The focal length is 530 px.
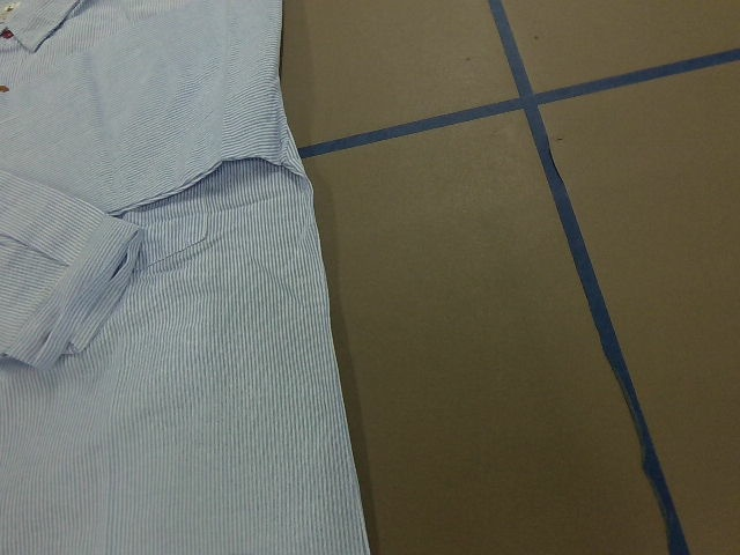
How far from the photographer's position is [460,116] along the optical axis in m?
0.395

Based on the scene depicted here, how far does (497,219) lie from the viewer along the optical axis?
0.359m

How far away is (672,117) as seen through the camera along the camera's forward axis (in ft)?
1.209

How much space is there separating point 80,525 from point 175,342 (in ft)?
0.396

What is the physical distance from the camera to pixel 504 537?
28.9cm

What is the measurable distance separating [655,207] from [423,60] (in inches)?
8.01

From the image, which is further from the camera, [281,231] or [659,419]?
[281,231]

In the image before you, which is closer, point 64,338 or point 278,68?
point 64,338

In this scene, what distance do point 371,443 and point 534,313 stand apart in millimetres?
127

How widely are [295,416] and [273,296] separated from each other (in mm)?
82

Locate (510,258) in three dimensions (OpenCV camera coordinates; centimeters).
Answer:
(9.0, -1.1, 34.8)

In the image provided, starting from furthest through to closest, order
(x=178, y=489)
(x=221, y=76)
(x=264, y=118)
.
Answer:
1. (x=221, y=76)
2. (x=264, y=118)
3. (x=178, y=489)

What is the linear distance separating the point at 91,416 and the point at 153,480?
6.1 cm

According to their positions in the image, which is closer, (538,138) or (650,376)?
(650,376)

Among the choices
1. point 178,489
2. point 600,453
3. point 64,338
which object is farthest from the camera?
point 64,338

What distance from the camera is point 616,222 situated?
1.135 feet

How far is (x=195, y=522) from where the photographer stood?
0.313m

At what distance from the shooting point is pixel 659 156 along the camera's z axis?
35.9 cm

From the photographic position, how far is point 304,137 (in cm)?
41.1

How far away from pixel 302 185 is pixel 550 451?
0.787ft

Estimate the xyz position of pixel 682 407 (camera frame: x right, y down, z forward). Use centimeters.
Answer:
(17.5, 7.4, 29.9)

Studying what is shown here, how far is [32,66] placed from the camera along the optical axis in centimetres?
48.8

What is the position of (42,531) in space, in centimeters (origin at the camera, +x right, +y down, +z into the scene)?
(-20.0, 15.6, 32.4)
